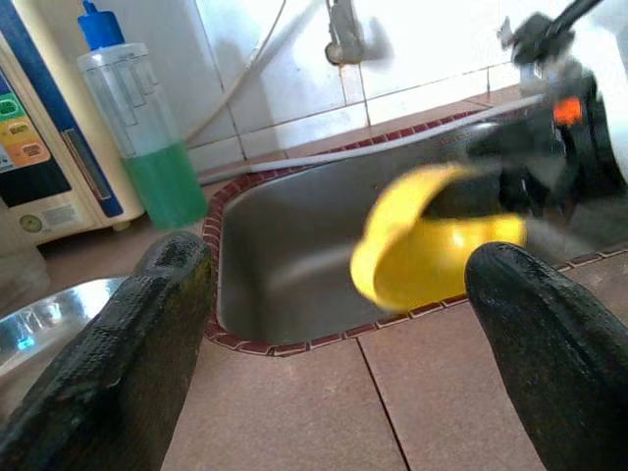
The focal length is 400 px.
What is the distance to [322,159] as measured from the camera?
50.6 centimetres

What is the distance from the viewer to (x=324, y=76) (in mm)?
547

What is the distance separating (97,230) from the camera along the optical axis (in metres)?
0.445

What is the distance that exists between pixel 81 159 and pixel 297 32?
1.035 feet

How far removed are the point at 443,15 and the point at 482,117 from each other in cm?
16.4

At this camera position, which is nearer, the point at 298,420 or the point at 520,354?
the point at 520,354

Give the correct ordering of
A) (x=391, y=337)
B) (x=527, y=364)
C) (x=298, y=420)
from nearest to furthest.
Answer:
1. (x=527, y=364)
2. (x=298, y=420)
3. (x=391, y=337)

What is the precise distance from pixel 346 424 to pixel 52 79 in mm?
359

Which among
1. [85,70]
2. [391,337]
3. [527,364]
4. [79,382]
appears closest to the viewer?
[79,382]

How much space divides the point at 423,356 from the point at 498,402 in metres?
0.040

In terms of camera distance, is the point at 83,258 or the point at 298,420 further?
the point at 83,258

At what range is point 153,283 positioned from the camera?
7.3 centimetres

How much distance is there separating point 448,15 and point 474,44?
6.0 cm

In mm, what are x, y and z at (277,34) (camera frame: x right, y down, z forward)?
(-52, -262, 512)

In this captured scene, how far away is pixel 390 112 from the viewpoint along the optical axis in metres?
0.587

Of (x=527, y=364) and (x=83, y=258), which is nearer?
(x=527, y=364)

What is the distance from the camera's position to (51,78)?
0.331 m

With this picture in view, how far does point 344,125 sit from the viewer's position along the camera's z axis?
0.581 meters

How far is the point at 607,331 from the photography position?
62 mm

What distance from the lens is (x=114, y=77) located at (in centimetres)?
33.5

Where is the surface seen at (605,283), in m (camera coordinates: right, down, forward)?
(0.152, 0.025, 0.204)

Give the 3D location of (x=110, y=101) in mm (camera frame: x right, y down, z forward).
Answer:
(-181, -117, 342)

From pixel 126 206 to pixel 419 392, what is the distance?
13.18 inches
